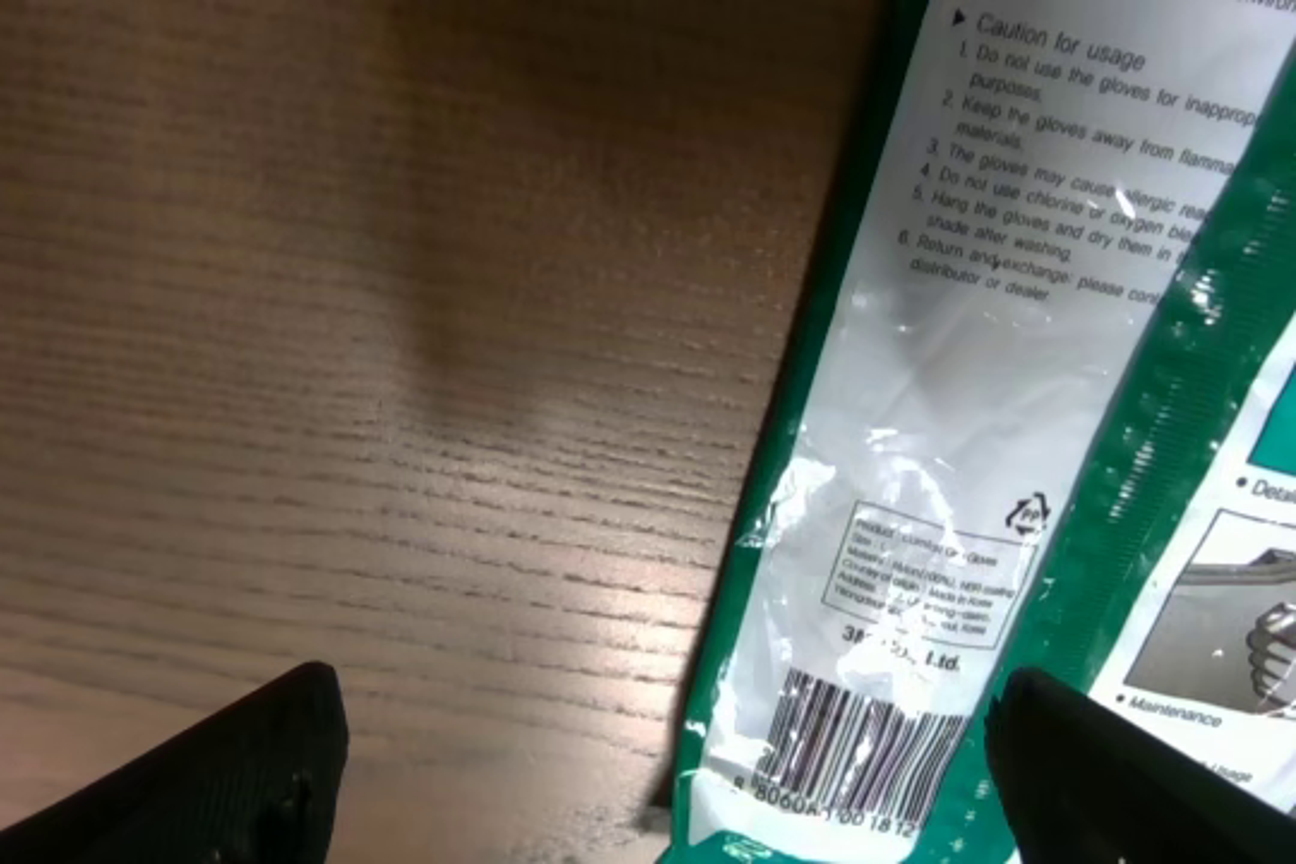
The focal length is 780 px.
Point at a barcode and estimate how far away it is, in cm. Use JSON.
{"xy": [858, 754], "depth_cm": 15.2}
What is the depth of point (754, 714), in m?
0.152
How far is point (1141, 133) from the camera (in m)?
0.114
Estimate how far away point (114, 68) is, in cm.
11.9
